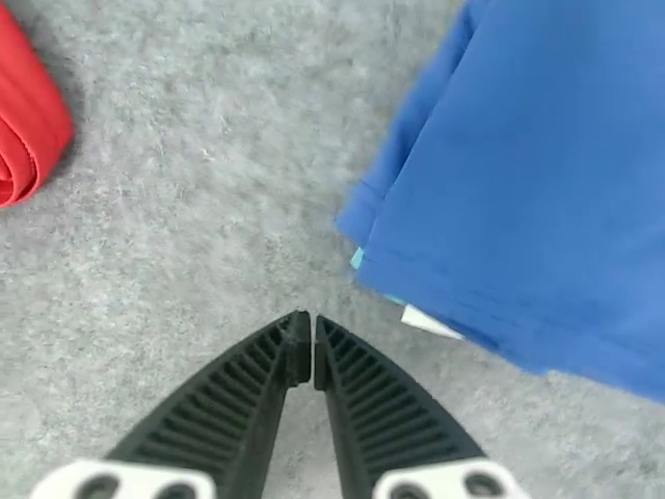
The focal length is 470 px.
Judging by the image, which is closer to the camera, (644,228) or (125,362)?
(644,228)

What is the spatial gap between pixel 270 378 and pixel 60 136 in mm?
190

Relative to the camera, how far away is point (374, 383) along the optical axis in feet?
0.338

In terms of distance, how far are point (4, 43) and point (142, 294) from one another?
0.438 ft

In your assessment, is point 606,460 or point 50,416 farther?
point 606,460

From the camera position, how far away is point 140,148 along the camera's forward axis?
0.245 meters

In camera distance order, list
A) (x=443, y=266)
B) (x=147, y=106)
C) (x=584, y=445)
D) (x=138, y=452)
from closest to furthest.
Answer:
(x=138, y=452) → (x=443, y=266) → (x=147, y=106) → (x=584, y=445)

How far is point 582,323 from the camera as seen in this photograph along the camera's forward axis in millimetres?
197

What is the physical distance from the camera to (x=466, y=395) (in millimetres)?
285

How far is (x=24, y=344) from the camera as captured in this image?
0.847 ft

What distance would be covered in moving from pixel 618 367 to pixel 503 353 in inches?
1.80

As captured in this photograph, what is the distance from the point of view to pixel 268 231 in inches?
10.14

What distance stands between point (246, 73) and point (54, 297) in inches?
6.25

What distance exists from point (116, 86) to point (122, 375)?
0.513 feet

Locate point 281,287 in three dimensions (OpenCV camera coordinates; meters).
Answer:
(-0.035, 0.021, 0.263)

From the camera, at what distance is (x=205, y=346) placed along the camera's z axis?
0.266 m

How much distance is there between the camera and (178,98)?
0.243m

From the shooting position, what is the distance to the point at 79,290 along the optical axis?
10.04 inches

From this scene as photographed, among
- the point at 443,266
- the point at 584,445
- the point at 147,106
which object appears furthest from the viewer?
the point at 584,445

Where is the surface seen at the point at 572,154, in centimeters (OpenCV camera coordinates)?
(9.4, -3.9, 19.3)

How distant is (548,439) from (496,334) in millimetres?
143

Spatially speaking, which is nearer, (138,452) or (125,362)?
(138,452)

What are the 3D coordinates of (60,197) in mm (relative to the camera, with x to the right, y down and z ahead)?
(-148, -28, 246)
